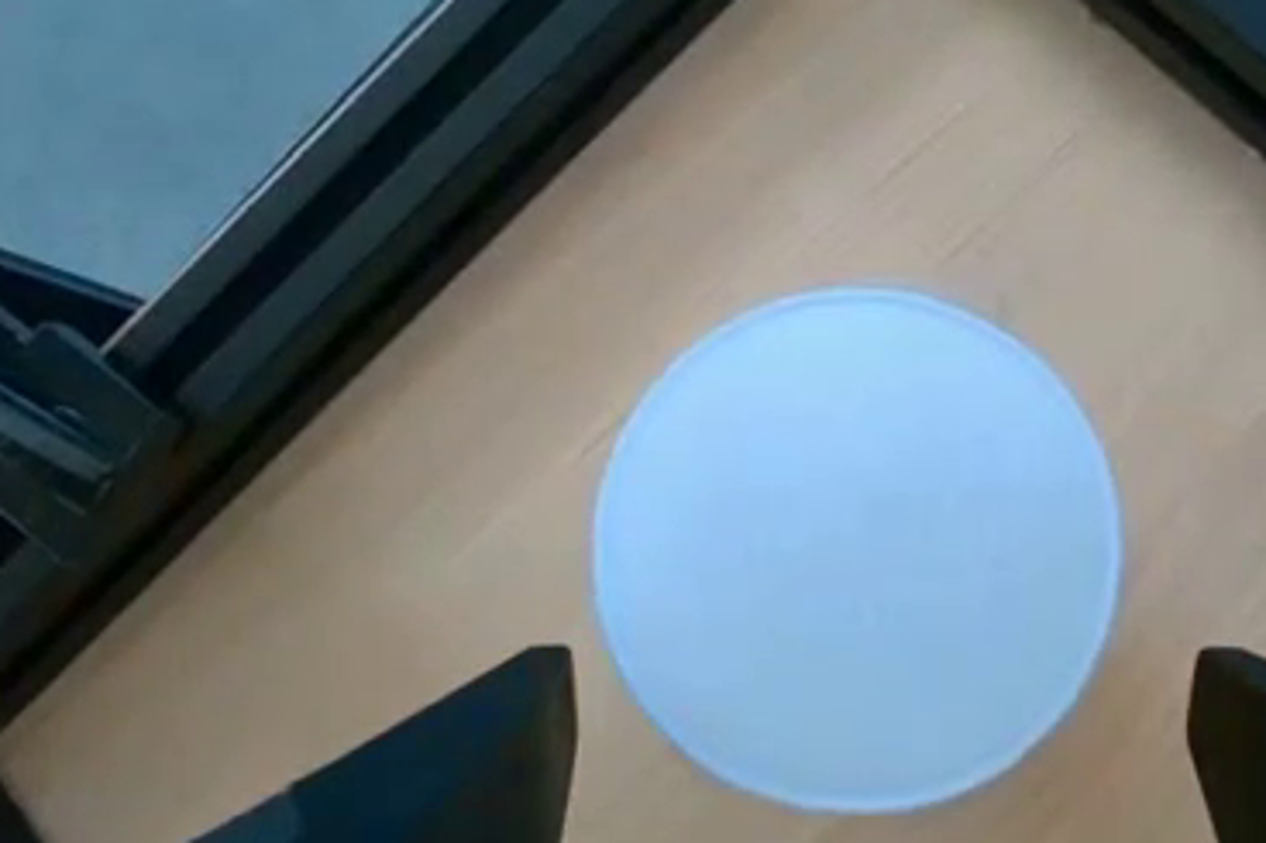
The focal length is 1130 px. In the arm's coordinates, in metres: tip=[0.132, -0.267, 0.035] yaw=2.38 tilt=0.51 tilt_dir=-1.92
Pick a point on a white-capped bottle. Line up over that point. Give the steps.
White-capped bottle: pixel (858, 548)
Where the gripper would land: (904, 682)
Error right in the image ≈ 0.000 m
Error up in the image ≈ 0.012 m
Image right, in the arm's axes = (cos(yaw), sin(yaw)) = (cos(2.38), sin(2.38)) = (-0.724, 0.690)
Image up, in the arm's axes = (-sin(yaw), cos(yaw)) = (-0.690, -0.724)
Move = error right × image right + error up × image up = 0.000 × (-0.724, 0.690) + 0.012 × (-0.690, -0.724) = (-0.008, -0.009) m
New position = tip + move = (0.132, -0.267) + (-0.008, -0.009) = (0.124, -0.276) m
Length of the move = √((-0.008)² + (-0.009)²) = 0.012 m
Lined up already (within 0.02 m)? 0.012 < 0.02, so yes
